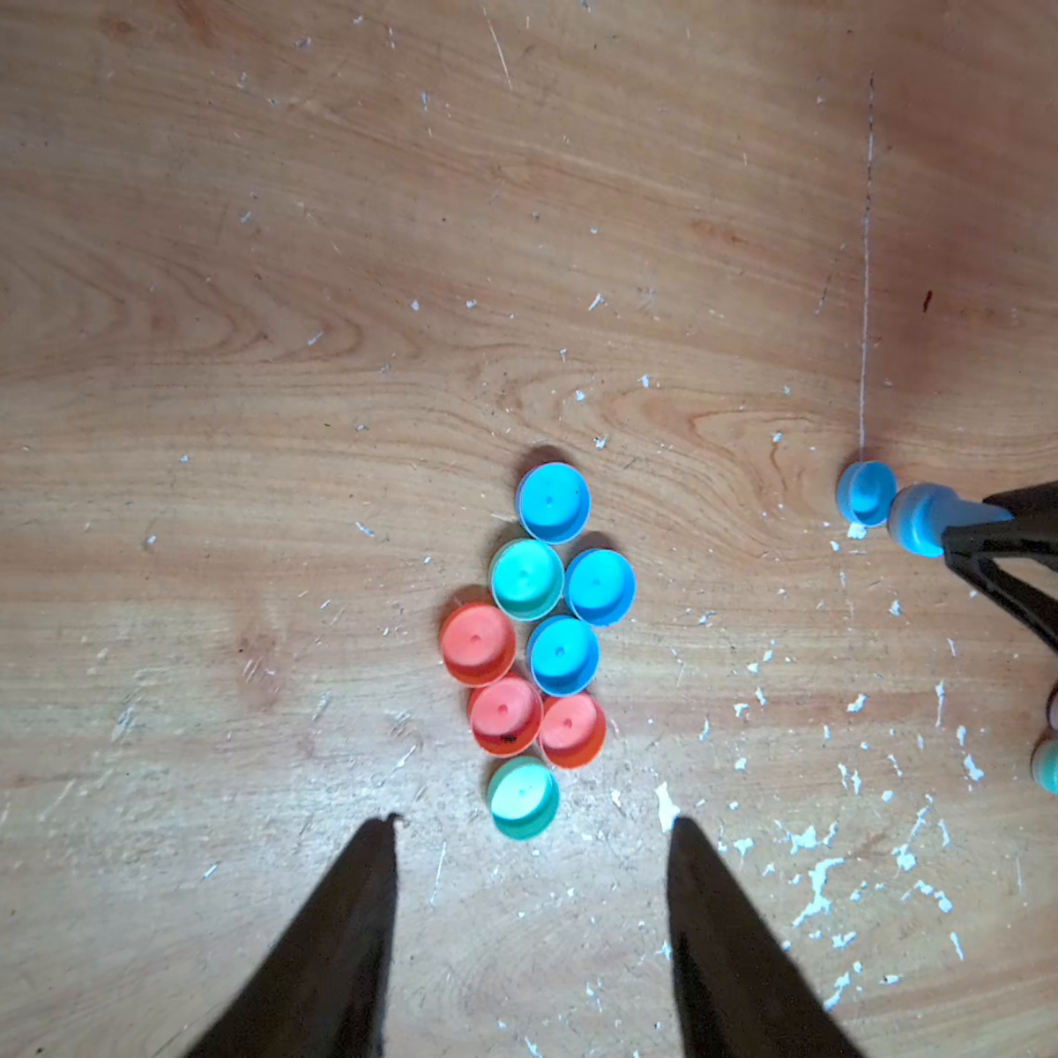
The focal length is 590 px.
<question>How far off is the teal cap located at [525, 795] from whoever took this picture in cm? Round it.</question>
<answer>22</answer>
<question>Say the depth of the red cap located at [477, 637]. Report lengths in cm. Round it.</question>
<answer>21</answer>
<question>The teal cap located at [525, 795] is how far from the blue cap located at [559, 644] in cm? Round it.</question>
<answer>5</answer>
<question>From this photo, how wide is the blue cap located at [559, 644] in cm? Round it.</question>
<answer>3</answer>
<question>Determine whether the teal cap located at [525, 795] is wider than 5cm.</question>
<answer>No.</answer>
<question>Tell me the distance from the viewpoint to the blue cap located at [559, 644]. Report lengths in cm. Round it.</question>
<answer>22</answer>
